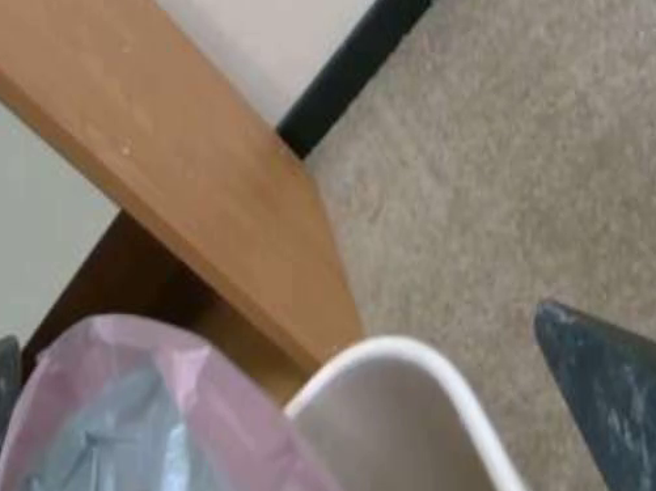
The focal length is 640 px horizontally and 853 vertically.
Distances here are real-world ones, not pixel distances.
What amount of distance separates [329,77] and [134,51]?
0.308 m

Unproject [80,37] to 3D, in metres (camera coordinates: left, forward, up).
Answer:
(0.185, 0.466, 0.117)

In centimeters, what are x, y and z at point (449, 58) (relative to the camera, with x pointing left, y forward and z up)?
(-12.9, 73.3, 15.2)

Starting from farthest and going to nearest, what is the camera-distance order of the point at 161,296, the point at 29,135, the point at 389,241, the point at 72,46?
the point at 161,296, the point at 389,241, the point at 72,46, the point at 29,135

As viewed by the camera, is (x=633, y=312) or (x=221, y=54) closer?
(x=633, y=312)

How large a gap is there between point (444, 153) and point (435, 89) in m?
0.076

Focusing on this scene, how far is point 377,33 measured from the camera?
79.3 centimetres

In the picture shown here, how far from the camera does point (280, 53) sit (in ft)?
2.539

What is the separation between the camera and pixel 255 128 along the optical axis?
2.382ft

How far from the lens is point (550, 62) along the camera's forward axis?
2.090 feet

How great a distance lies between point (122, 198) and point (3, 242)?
8.4 centimetres

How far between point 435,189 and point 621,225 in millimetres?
185

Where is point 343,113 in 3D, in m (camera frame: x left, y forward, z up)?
(-0.018, 0.824, 0.123)

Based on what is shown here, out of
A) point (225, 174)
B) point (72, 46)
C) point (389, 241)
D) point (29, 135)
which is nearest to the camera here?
point (29, 135)

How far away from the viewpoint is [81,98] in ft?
1.371

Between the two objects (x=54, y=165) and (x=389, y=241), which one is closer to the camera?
(x=54, y=165)

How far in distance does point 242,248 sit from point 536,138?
0.280 m

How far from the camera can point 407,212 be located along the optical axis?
676mm

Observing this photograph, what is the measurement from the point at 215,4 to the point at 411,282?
323 mm

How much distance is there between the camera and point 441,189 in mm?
657

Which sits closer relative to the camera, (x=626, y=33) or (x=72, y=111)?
(x=72, y=111)

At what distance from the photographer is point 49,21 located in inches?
17.28

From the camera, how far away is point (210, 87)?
2.200ft
